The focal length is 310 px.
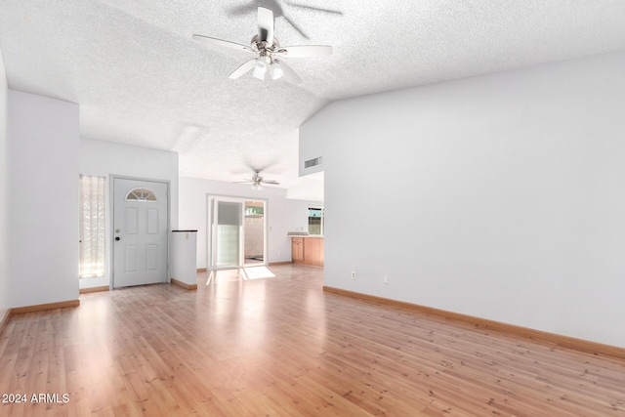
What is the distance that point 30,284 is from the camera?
4.38 meters

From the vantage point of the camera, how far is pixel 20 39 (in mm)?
3316

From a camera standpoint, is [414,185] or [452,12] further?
[414,185]

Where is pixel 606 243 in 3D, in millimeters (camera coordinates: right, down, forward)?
(2969, 355, 3080)

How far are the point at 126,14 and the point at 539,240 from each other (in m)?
5.07

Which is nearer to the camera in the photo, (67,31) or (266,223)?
(67,31)

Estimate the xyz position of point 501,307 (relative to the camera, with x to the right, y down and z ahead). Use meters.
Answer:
(2.29, 1.19, 3.70)

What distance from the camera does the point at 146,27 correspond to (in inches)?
131

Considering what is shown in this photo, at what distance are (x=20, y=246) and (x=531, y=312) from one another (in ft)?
22.0

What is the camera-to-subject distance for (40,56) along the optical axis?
362 centimetres

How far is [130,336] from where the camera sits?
11.1 feet

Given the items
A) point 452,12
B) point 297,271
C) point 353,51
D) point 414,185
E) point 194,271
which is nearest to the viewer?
point 452,12

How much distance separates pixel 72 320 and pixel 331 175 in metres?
4.42

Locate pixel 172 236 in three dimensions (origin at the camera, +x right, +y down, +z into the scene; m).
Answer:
(-3.05, 0.62, 6.65)

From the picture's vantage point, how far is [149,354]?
290 cm

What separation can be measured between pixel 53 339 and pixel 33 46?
3269mm

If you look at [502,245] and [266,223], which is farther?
[266,223]

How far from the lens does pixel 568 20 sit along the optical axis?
2738mm

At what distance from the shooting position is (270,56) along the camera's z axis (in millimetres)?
2957

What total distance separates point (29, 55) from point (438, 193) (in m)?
5.39

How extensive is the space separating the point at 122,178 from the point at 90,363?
439 centimetres

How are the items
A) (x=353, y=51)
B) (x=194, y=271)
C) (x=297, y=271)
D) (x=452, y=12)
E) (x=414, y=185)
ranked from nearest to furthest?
(x=452, y=12) → (x=353, y=51) → (x=414, y=185) → (x=194, y=271) → (x=297, y=271)

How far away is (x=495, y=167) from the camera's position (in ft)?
12.4
